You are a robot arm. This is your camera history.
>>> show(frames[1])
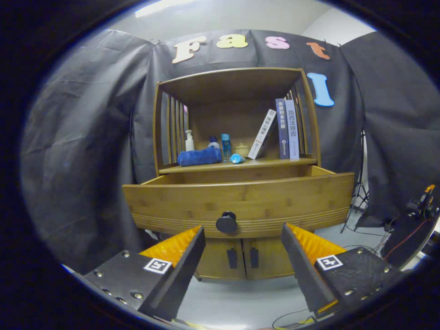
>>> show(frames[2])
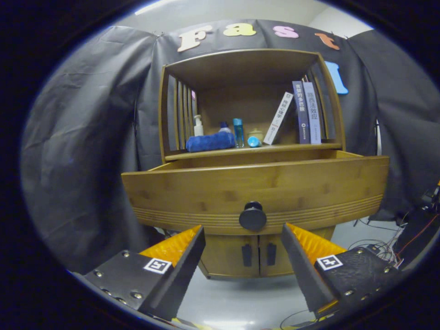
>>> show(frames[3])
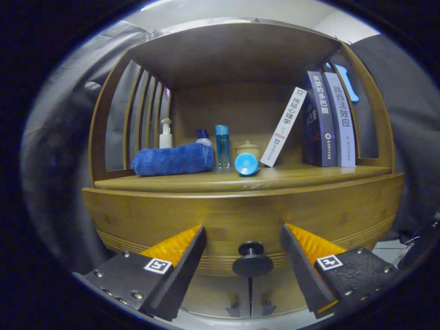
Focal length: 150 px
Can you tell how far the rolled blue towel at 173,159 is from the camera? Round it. 28 centimeters.
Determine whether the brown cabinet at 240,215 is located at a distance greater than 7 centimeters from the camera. Yes.
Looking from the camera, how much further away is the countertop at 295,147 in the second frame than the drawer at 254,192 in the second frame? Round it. 15 centimeters.
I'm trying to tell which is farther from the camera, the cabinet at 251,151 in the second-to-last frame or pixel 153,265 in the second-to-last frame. The cabinet at 251,151 in the second-to-last frame.
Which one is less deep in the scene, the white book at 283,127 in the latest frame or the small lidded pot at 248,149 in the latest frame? The white book.
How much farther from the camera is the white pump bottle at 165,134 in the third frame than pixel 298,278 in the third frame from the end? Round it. 39 centimeters.
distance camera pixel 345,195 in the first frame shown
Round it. 23 centimeters.
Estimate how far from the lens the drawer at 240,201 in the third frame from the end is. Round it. 28 centimeters.
